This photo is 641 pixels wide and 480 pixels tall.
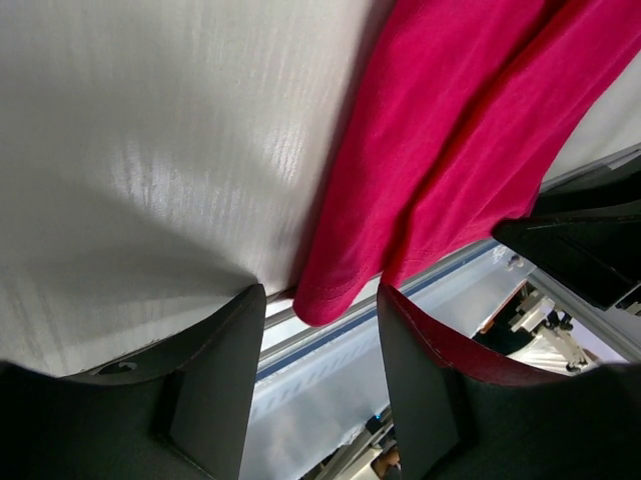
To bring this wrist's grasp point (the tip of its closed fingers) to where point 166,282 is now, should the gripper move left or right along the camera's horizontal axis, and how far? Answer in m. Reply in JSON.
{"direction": "left", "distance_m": 0.042}

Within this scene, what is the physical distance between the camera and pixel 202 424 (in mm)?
78

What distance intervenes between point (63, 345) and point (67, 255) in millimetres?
33

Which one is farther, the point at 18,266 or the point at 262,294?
the point at 262,294

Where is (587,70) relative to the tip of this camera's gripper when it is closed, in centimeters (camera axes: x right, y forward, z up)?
(12.6, 2.1, 9.8)

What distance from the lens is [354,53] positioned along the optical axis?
0.098 metres

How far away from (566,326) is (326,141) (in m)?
2.326

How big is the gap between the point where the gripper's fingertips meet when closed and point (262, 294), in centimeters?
1.8

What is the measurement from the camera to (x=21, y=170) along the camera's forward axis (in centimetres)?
7.1

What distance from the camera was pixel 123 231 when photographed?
0.094 metres

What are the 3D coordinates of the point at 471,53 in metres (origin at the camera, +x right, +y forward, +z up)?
(0.048, 0.117, 0.060)

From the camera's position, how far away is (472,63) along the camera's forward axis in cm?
12.2

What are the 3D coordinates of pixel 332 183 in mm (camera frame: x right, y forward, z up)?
(6, 126, 21)

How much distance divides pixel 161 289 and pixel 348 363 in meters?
0.216

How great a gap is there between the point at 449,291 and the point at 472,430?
1.038ft

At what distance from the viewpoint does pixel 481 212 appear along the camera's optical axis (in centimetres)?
21.8

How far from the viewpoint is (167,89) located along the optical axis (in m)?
0.077

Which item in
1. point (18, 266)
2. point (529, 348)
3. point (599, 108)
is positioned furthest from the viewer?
point (529, 348)

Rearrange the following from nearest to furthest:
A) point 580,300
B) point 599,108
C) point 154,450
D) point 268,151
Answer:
point 154,450, point 268,151, point 599,108, point 580,300

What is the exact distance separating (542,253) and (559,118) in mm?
94

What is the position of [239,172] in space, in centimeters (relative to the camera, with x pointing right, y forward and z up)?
(-1.9, 10.4, 2.1)

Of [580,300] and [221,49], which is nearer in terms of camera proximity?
[221,49]

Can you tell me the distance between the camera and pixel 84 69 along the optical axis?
2.60 inches

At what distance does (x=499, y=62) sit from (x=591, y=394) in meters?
0.132

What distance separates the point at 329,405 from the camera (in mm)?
372

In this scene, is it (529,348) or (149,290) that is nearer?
(149,290)

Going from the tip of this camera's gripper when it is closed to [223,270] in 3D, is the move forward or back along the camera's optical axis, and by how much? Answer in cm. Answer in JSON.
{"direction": "back", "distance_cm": 2.0}
